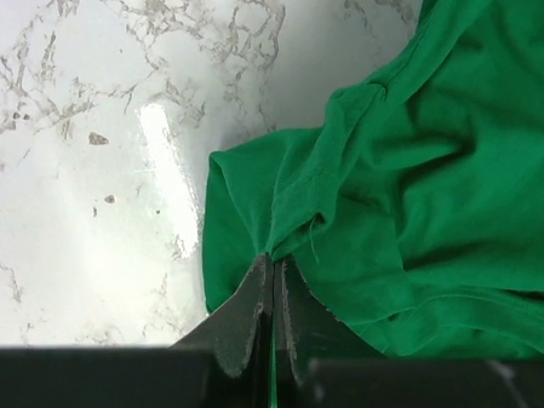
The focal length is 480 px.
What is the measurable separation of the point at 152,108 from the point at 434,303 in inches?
7.56

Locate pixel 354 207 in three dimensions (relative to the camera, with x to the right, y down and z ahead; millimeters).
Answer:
(43, 2, 246)

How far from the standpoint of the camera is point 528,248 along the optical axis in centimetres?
25.3

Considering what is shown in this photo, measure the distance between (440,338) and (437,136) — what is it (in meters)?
0.12

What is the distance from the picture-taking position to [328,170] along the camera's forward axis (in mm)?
174

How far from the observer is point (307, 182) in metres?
0.17

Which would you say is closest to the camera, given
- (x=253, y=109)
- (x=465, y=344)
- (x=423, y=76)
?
(x=423, y=76)

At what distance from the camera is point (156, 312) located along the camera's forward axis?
0.29 metres

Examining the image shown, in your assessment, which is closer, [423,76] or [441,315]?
[423,76]

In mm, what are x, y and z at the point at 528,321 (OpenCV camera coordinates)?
(148, 68, 269)

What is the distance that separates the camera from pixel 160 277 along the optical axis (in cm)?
28.0

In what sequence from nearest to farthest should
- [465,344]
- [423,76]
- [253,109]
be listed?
[423,76]
[253,109]
[465,344]

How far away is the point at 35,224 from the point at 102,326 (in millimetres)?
72

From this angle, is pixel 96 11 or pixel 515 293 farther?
pixel 515 293

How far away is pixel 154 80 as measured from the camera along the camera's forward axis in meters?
0.25

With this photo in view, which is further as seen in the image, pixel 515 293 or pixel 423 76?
pixel 515 293

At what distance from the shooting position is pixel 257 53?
25.2 cm

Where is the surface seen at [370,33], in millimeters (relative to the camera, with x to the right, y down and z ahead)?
(52, -91, 252)

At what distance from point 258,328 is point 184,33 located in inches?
7.82

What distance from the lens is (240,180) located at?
230 mm

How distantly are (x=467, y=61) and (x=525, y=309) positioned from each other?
14.4 centimetres

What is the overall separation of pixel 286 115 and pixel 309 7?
0.186ft

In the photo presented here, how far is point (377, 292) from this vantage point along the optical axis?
0.810 feet
